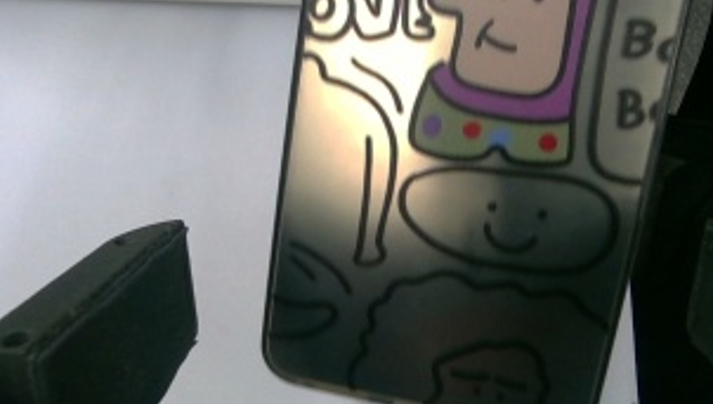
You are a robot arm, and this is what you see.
Depth-wise, the surface at (249, 308) or the case seen at (478, 161): which comes first?
1: the surface at (249, 308)
2: the case seen at (478, 161)
2
Depth-wise, the surface at (168, 313) or the surface at (494, 329): which comes first?
1: the surface at (494, 329)
2: the surface at (168, 313)
2
Depth-wise, the surface at (506, 147) or the surface at (263, 90): which comes first?
1: the surface at (263, 90)
2: the surface at (506, 147)
2
Could you check if the surface at (499, 223) is closer to the camera than 300 millimeters?
1: No
2: Yes
2
